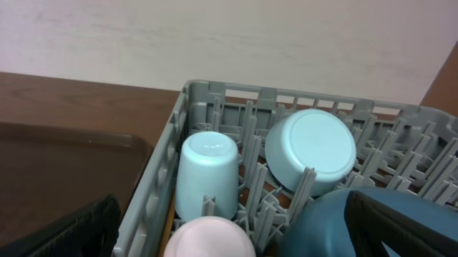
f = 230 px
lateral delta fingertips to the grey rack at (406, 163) Right: 0.300 meters
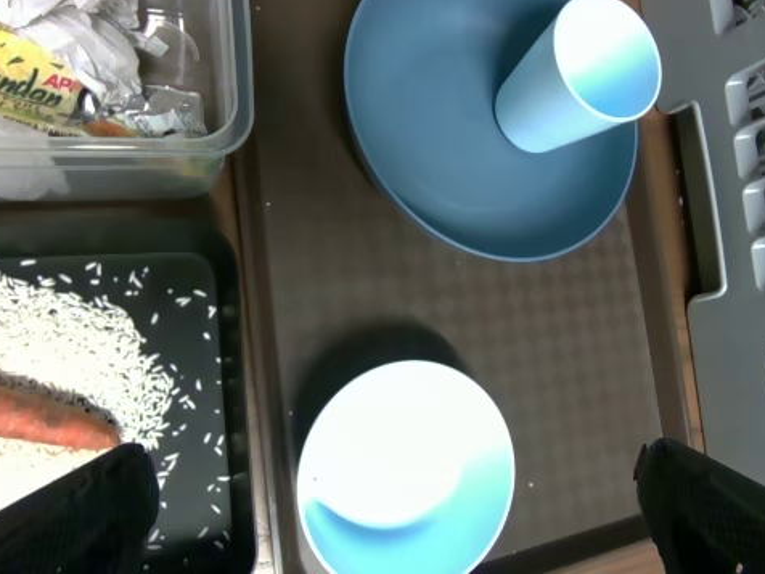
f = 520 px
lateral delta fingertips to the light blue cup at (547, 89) Right: 0.088 meters
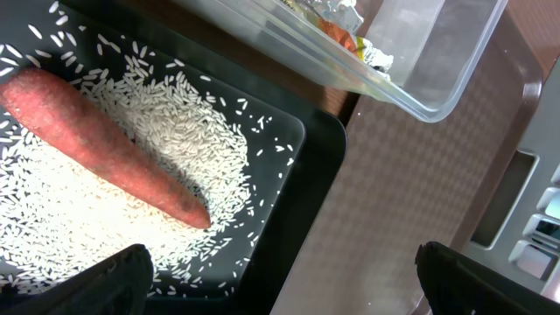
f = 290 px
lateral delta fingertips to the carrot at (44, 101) Left: 0.105 meters
